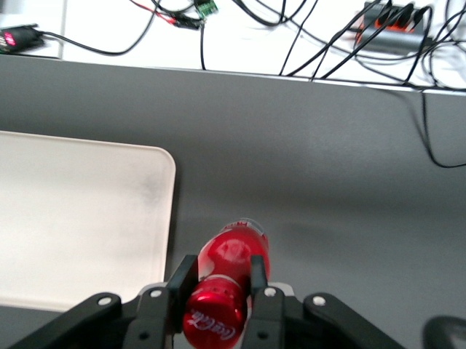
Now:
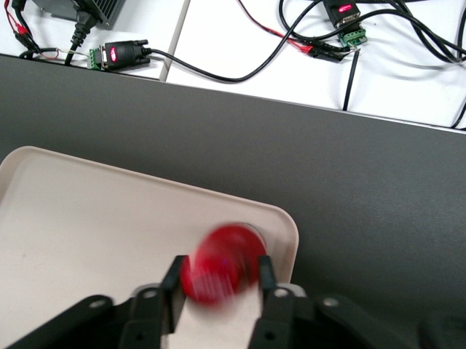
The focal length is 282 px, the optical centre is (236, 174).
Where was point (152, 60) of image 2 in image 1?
[45, 40]
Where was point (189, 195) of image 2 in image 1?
[97, 148]
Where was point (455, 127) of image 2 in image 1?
[281, 74]
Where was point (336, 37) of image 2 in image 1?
[194, 8]
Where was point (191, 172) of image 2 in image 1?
[95, 131]
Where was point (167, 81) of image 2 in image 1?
[64, 59]
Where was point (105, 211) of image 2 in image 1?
[35, 169]
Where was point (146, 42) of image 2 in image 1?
[36, 25]
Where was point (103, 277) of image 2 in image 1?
[44, 216]
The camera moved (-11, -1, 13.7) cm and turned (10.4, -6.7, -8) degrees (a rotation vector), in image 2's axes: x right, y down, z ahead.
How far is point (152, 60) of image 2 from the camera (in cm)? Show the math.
Match in image 1: (45, 40)
Lens distortion: small
With the camera's turn undone = (45, 40) rotated by (-10.4, 6.7, 8) degrees = (115, 85)
Disparity in x = 115 - 152 = -37 px
Pixels from centre = 115 - 236 = -121 px
Depth = (focal length · move right - pixels from centre · move ahead) / disparity = (282 · (-11) - (-121) · 13.7) / (-37) = (-3102 - (-1657.7)) / (-37) = -1444.3 / (-37) = 39.0 cm
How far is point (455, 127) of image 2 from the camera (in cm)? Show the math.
Match in image 1: (281, 74)
Lens distortion: small
With the camera's turn undone = (281, 74) rotated by (-10.4, 6.7, 8) degrees = (323, 136)
Disparity in x = 323 - 455 = -132 px
Pixels from centre = 323 - 236 = 87 px
Depth = (focal length · move right - pixels from centre · move ahead) / disparity = (282 · (-11) - 87 · 13.7) / (-132) = (-3102 - 1191.9) / (-132) = -4293.9 / (-132) = 32.5 cm
